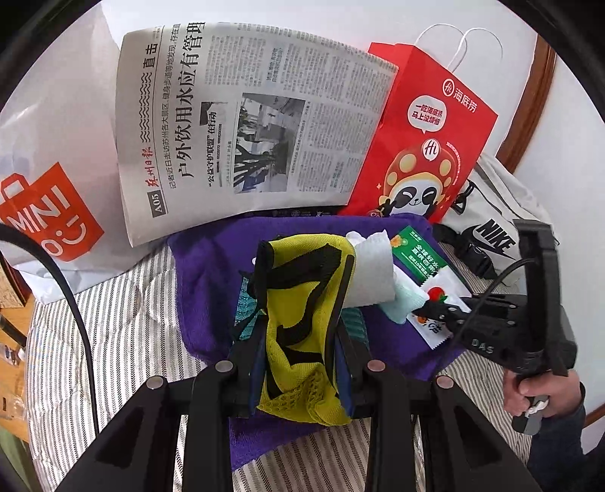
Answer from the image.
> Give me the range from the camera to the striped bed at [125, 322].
about 0.175 m
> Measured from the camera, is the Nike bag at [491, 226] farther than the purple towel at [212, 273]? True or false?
true
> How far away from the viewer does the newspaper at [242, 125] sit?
about 0.183 m
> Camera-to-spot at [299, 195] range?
about 0.261 m
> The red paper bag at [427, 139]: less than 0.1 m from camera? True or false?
false
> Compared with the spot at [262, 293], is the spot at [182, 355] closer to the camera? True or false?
false
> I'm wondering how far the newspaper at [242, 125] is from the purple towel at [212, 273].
about 0.139 m
